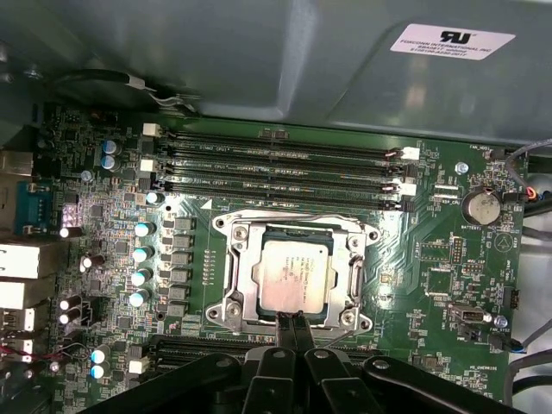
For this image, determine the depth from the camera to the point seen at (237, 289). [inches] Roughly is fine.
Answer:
Somewhere near 8 inches.
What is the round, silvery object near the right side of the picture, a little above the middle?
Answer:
A coin cell battery
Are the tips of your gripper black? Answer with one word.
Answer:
Yes
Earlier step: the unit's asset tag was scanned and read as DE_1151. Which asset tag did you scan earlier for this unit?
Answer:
DE_1151
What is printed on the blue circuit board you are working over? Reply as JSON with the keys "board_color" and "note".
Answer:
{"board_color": "green", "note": "The circuit board is green, not blue; it carries small white printed markings."}
